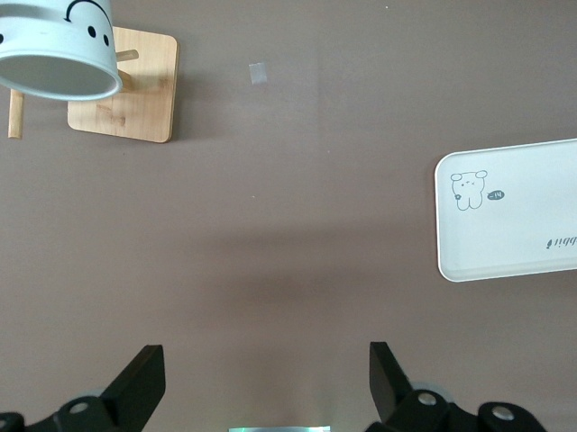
Depth comparison between point (x=255, y=64) and point (x=210, y=398): which is farther?
Point (x=210, y=398).

What's the z-distance of point (x=392, y=319) from the camera?
Approximately 61.3 centimeters.

Determine whether point (x=302, y=200) is located at a distance greater than 100 centimeters from the camera.
No.

From the camera, how far is point (x=19, y=253)?
Approximately 59.2 centimeters.

